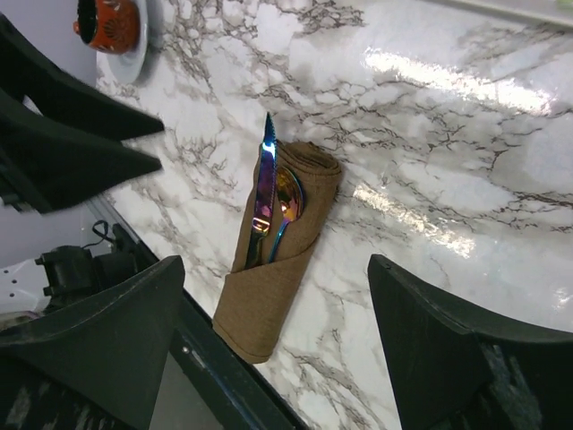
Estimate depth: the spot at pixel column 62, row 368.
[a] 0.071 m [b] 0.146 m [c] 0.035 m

[a] 0.071 m

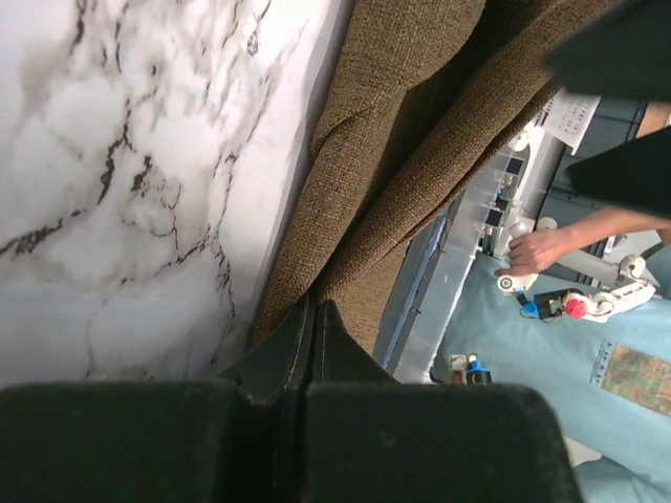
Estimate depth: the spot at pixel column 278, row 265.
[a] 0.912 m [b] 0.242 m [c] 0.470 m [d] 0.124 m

[d] 0.124 m

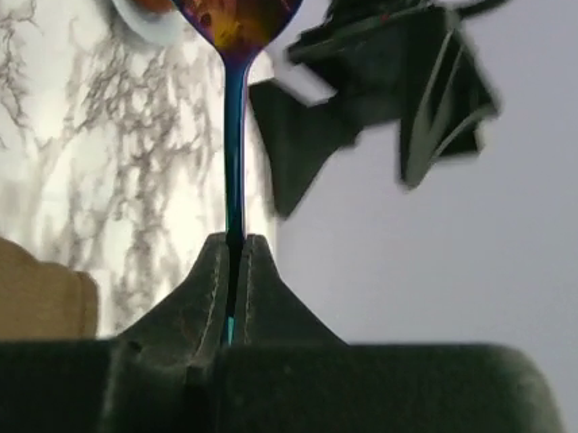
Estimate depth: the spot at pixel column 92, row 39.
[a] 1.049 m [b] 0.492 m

[b] 0.492 m

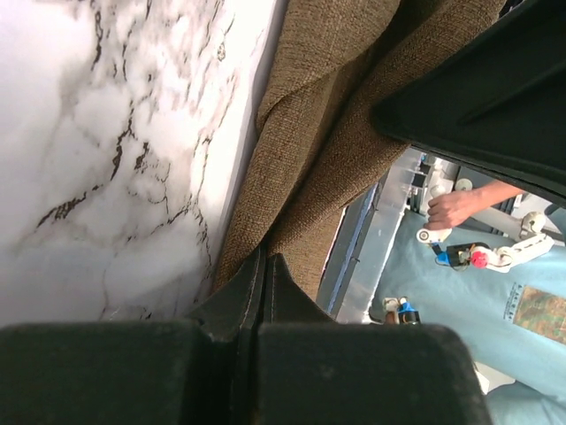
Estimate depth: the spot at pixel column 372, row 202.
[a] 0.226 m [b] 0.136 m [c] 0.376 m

[c] 0.376 m

